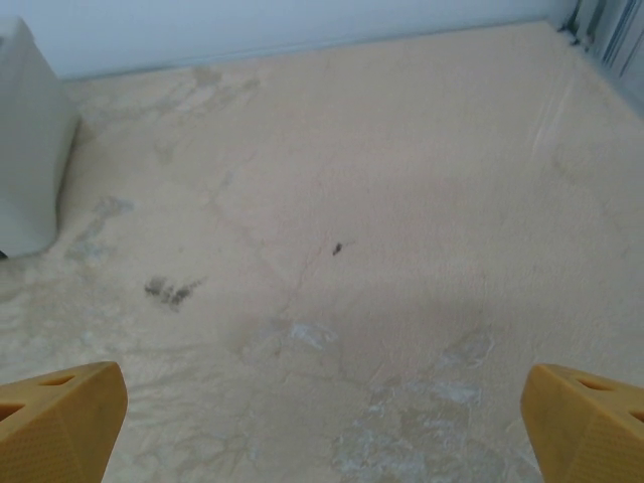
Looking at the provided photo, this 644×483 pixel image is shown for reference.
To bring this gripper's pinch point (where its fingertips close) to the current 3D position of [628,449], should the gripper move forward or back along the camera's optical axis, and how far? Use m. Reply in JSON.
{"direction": "back", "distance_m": 0.030}

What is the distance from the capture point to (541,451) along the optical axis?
8.7cm

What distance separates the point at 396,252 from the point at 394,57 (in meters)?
0.224

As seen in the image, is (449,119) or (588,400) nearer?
(588,400)

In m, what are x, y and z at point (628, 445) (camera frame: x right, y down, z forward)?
(0.050, 0.033, 0.064)

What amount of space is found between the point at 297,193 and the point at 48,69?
23.4cm

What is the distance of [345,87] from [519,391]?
269mm

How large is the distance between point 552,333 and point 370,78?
253 mm

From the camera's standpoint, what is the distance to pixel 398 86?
0.334 meters

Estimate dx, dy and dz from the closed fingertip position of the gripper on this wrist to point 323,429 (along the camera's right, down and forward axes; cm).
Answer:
(0.1, 4.8, 7.7)

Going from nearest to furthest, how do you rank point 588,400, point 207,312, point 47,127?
point 588,400 < point 207,312 < point 47,127

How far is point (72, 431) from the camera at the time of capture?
0.254 ft

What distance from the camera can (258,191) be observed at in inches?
10.61

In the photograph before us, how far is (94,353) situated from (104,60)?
371 mm

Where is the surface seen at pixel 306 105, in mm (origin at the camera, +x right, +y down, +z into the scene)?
(-11, -112, 330)

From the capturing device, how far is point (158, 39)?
46.5 centimetres

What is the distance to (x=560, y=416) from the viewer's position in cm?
8.0

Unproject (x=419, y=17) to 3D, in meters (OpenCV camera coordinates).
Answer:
(0.115, -0.256, 0.455)

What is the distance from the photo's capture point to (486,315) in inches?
7.69

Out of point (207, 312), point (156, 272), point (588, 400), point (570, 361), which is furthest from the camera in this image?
point (156, 272)

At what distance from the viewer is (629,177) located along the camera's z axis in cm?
24.2

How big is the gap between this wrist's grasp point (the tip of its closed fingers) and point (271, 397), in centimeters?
9.8

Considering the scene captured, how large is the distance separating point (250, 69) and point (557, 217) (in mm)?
296

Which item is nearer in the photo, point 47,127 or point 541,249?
point 541,249

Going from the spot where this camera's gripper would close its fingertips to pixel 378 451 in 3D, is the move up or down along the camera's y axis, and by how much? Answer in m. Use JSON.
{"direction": "down", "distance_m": 0.054}

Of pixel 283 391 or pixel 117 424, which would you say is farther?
pixel 283 391

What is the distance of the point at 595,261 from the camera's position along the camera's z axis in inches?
8.18
